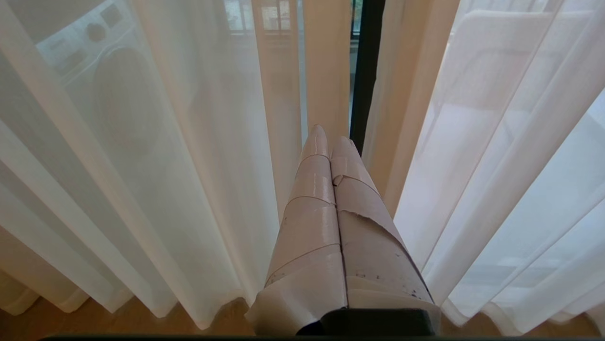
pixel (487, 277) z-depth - 99 cm
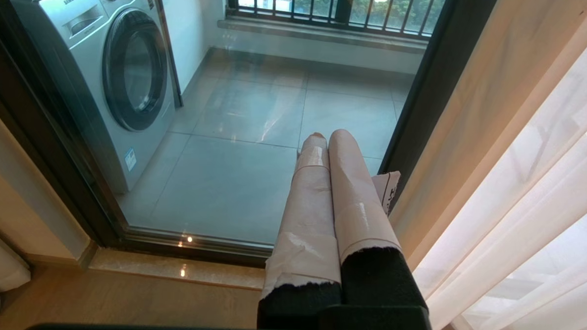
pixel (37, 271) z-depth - 118 cm
